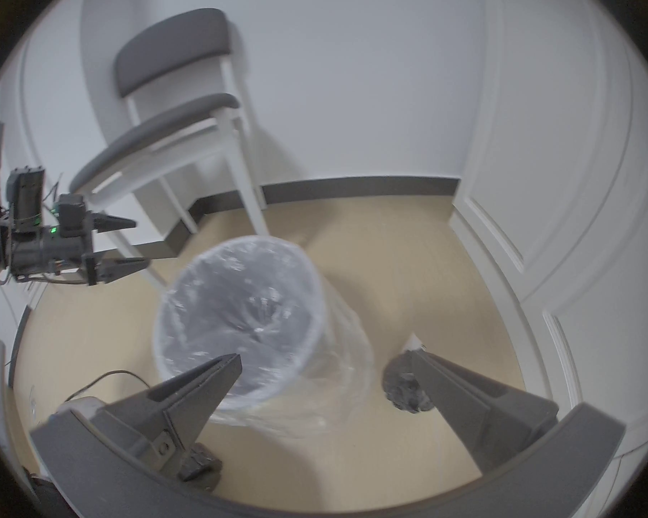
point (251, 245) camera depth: 0.26 metres
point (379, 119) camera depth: 0.55 metres
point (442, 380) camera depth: 0.06 metres
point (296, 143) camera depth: 0.62 metres
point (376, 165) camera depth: 0.68 metres
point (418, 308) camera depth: 0.42 metres
